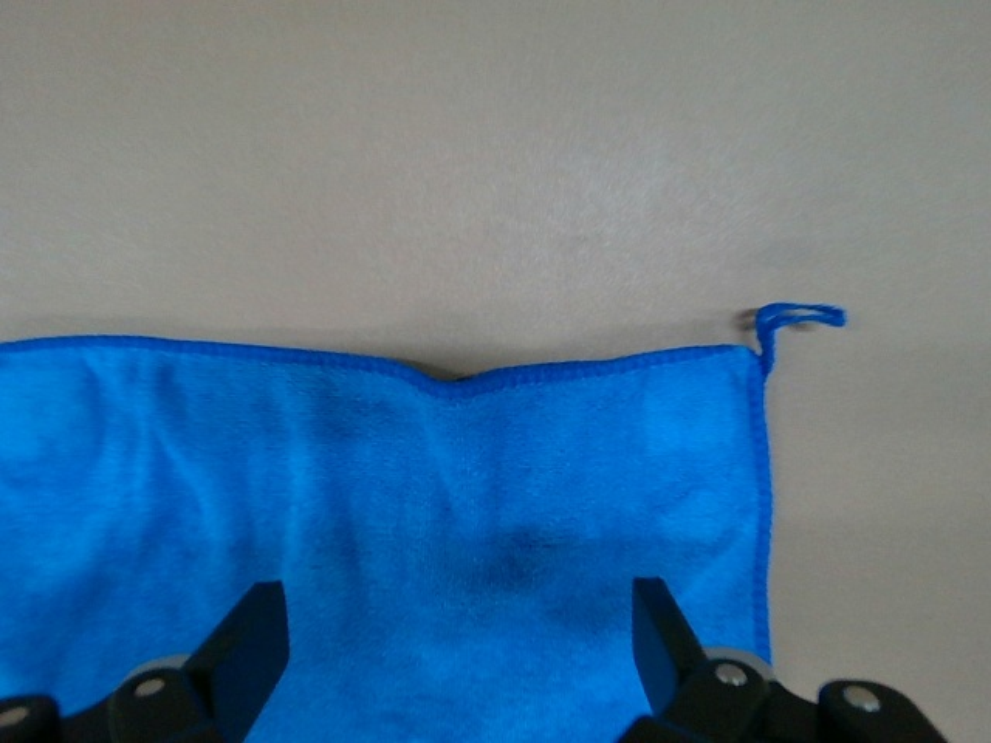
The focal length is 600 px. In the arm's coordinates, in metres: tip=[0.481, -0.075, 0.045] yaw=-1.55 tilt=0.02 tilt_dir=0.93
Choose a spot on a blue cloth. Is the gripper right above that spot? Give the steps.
Blue cloth: pixel (456, 533)
Going straight down, the gripper lands at: (469, 532)
Error right in the picture ≈ -0.005 m
Error up in the picture ≈ 0.000 m
Picture right, in the arm's axes = (cos(yaw), sin(yaw)) = (cos(-1.55), sin(-1.55)) = (0.021, -1.000)
Picture up, in the arm's axes = (-sin(yaw), cos(yaw)) = (1.000, 0.021)
Move = error right · picture right + error up · picture up = -0.005 · (0.021, -1.000) + 0.000 · (1.000, 0.021) = (0.000, 0.005) m
Target = tip + move = (0.481, -0.075) + (0.000, 0.005) = (0.481, -0.070) m
Distance to move = √(0.000² + 0.005²) = 0.005 m
Lined up (within 0.02 m)? 0.005 < 0.02, so yes
